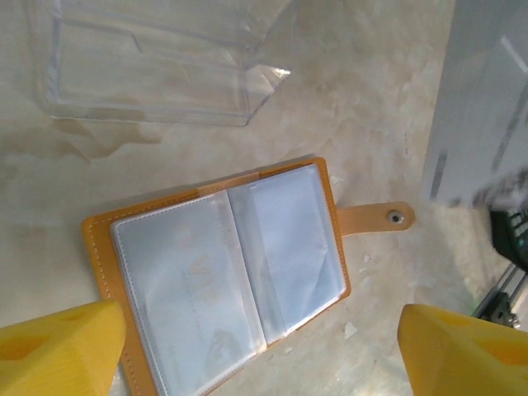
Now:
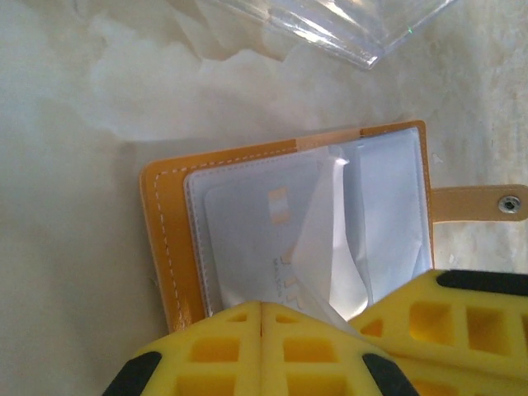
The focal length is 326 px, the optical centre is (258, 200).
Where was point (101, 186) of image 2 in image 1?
[24, 258]
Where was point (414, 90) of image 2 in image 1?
[301, 129]
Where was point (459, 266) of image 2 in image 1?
[376, 263]
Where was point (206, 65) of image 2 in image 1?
[94, 163]
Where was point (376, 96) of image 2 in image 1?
[258, 144]
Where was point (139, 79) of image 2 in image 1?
[43, 185]
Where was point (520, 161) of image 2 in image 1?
hidden
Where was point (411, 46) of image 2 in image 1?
[292, 95]
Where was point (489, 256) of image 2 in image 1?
[417, 250]
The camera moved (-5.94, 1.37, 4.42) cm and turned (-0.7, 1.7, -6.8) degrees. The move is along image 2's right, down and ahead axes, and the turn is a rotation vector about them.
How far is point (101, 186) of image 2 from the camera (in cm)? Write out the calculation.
Match in image 1: (24, 258)
Lens distortion: small
Corrected for the turn = (24, 258) rotated by (0.7, -1.7, 6.8) degrees = (4, 226)
Shift in x = 4 - 101 = -97 px
Pixels from centre = 4 - 258 = -254 px
Depth = (focal length × move right - pixels from centre × move ahead) / shift = (326 × (-5.94) - (-254) × 4.42) / (-97) = (-1936.44 - (-1122.68)) / (-97) = -813.76 / (-97) = 8.4 cm
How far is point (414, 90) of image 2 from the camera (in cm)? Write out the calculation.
Match in image 1: (301, 129)
Lens distortion: small
Corrected for the turn = (301, 129) rotated by (0.7, -1.7, 6.8) degrees = (300, 130)
Shift in x = 300 - 414 = -114 px
Pixels from centre = 300 - 258 = 42 px
Depth = (focal length × move right - pixels from centre × move ahead) / shift = (326 × (-5.94) - 42 × 4.42) / (-114) = (-1936.44 - 185.64) / (-114) = -2122.08 / (-114) = 18.6 cm
